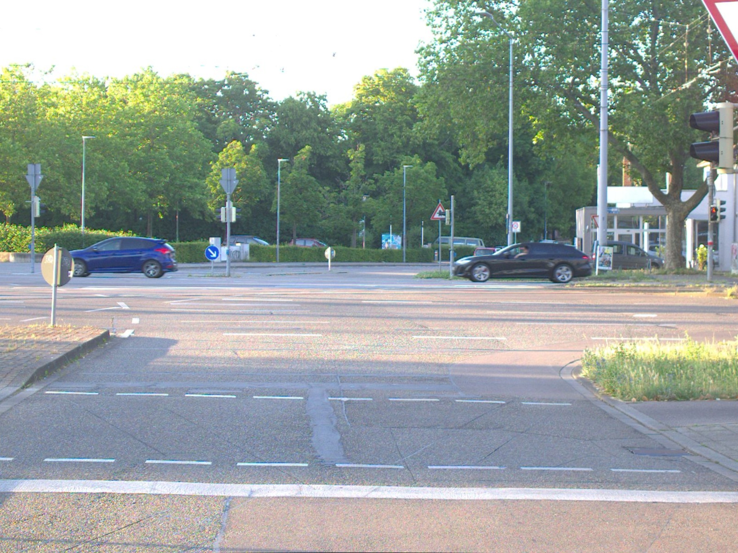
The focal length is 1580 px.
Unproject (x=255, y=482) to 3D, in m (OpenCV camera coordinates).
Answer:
(-0.76, 1.37, 10.56)

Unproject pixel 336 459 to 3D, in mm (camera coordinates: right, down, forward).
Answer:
(-244, 1355, 11752)

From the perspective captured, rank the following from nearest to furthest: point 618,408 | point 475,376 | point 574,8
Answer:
point 618,408 < point 475,376 < point 574,8

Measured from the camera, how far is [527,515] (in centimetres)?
956

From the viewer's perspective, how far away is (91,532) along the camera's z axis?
8.61m

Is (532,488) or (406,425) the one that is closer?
(532,488)

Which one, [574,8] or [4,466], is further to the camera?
[574,8]

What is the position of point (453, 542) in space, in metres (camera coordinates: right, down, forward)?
(0.46, 1.44, 8.64)

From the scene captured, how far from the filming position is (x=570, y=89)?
2523 inches

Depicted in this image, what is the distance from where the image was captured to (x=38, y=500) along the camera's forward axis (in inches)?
375

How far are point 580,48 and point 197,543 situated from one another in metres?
56.8

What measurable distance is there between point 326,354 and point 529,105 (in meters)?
53.0

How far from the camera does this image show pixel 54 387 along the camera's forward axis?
16414mm

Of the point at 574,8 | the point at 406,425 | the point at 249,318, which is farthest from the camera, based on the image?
the point at 574,8

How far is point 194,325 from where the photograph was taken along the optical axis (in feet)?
88.9

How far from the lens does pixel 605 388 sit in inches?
708

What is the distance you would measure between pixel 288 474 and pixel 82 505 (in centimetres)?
194

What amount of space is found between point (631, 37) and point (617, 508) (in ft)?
186

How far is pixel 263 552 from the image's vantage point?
8153 millimetres

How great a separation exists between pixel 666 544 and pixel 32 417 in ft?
22.7

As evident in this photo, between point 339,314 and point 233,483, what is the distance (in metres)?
19.6

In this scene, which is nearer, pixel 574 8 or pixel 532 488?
pixel 532 488

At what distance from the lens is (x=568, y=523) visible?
9304 millimetres
